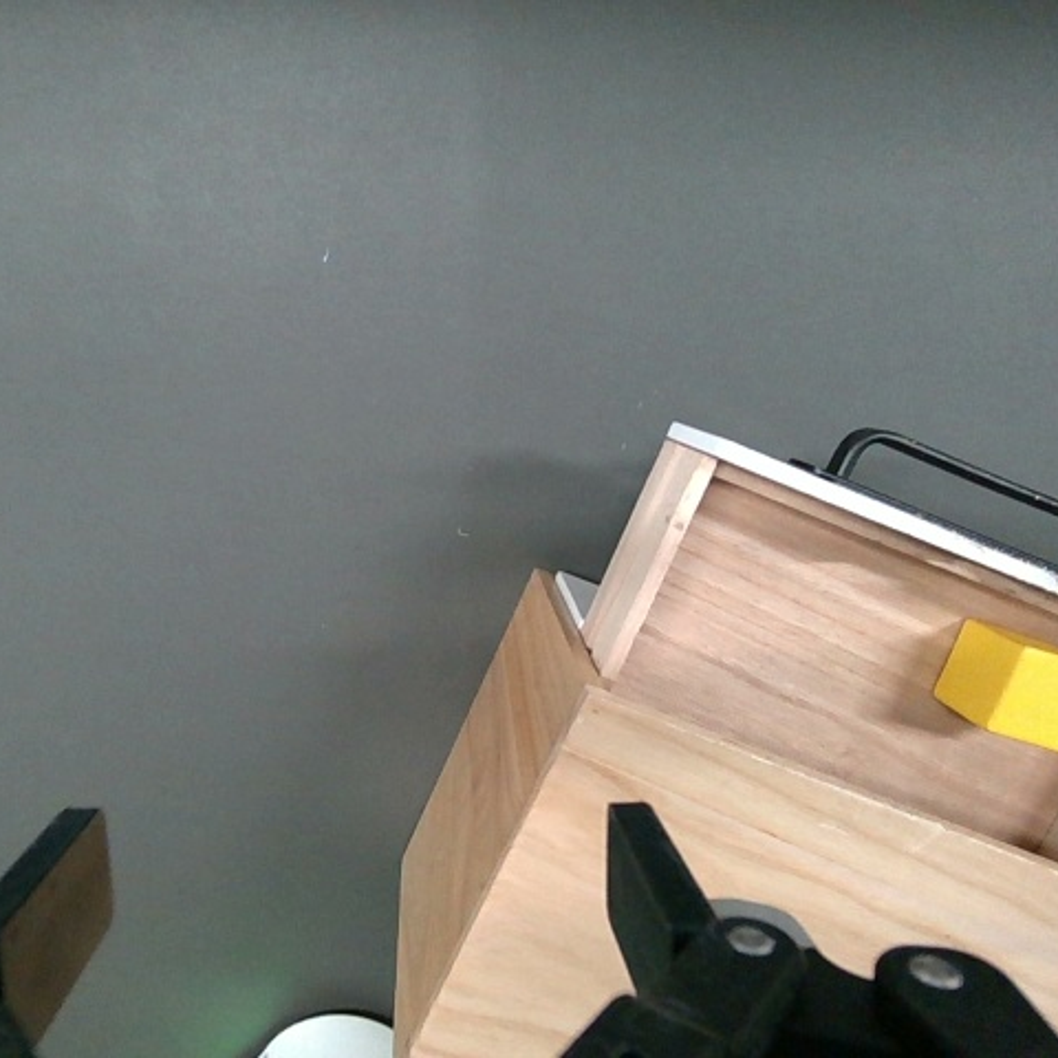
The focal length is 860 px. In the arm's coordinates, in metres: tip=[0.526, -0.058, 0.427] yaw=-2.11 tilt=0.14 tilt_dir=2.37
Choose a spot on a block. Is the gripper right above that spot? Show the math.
Block: at (1008, 682)
Spot straight below the gripper: (419, 488)
Offset right in the image ≈ 0.308 m
Offset up in the image ≈ -0.081 m
Image right, in the arm's axes = (cos(yaw), sin(yaw)) = (cos(-2.11), sin(-2.11)) = (-0.513, -0.858)
Image up, in the arm's axes = (-sin(yaw), cos(yaw)) = (0.858, -0.513)
Move = offset right × image right + offset up × image up = 0.308 × (-0.513, -0.858) + (-0.081) × (0.858, -0.513) = (-0.228, -0.223) m
New position = tip + move = (0.526, -0.058) + (-0.228, -0.223) = (0.298, -0.281) m
Distance to move = √((-0.228)² + (-0.223)²) = 0.319 m
Lined up (within 0.02 m)? 0.319 ≥ 0.02, so no
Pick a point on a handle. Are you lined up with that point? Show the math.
Handle: at (845, 457)
Spot straight below the gripper: (419, 488)
Offset right in the image ≈ 0.221 m
Offset up in the image ≈ 0.036 m
Image right, in the arm's axes = (cos(yaw), sin(yaw)) = (cos(-2.11), sin(-2.11)) = (-0.513, -0.858)
Image up, in the arm's axes = (-sin(yaw), cos(yaw)) = (0.858, -0.513)
Move = offset right × image right + offset up × image up = 0.221 × (-0.513, -0.858) + 0.036 × (0.858, -0.513) = (-0.082, -0.208) m
New position = tip + move = (0.526, -0.058) + (-0.082, -0.208) = (0.444, -0.266) m
Distance to move = √((-0.082)² + (-0.208)²) = 0.224 m
Lined up (within 0.02 m)? 0.224 ≥ 0.02, so no
